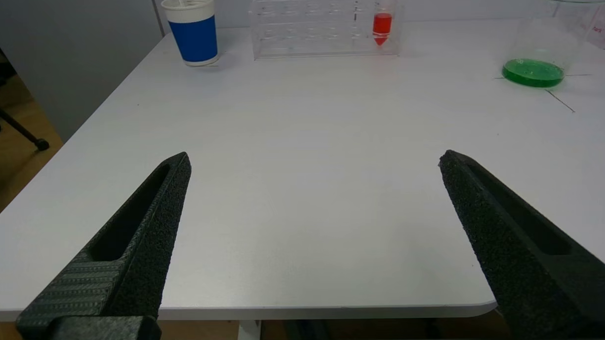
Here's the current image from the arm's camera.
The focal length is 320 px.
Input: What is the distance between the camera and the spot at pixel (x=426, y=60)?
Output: 509 millimetres
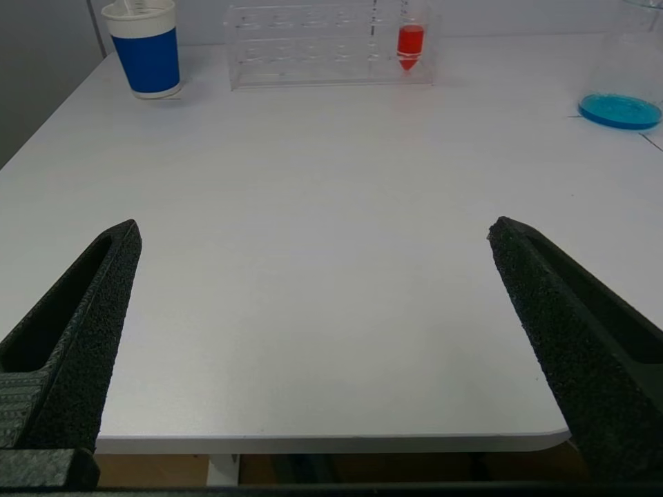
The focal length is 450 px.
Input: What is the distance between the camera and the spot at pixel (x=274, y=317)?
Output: 267 millimetres
